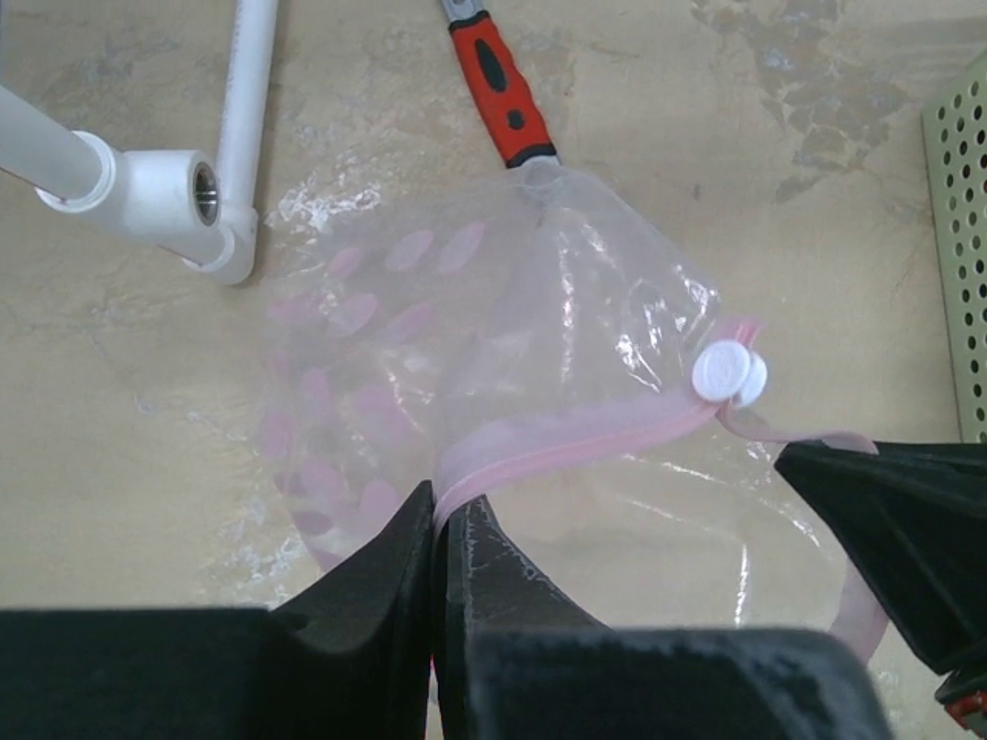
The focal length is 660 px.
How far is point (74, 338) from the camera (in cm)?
43.7
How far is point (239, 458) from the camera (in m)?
0.43
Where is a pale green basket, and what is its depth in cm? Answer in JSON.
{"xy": [969, 116], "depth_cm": 39.6}
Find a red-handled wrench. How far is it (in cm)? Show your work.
Location: (497, 84)
Opposite edges: (471, 92), (518, 71)
Span in the image = √((518 − 471)² + (92 − 71)²) = 51 px
Real span ≈ 3.3 cm
Depth = focal length × real span ÷ span in the image = 660 × 3.3 ÷ 51 = 42.7 cm
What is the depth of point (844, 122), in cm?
44.4
